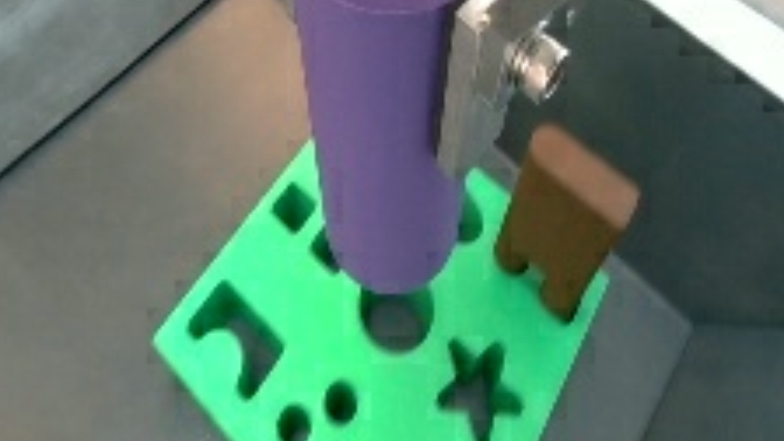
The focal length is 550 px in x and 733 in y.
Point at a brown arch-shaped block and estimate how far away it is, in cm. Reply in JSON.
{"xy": [565, 211], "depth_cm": 31.8}
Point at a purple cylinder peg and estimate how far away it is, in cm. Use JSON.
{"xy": [379, 106], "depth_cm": 12.7}
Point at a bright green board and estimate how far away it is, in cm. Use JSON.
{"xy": [526, 386], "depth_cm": 35.7}
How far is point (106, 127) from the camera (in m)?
0.502
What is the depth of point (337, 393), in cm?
37.1
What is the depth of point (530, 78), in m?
0.107
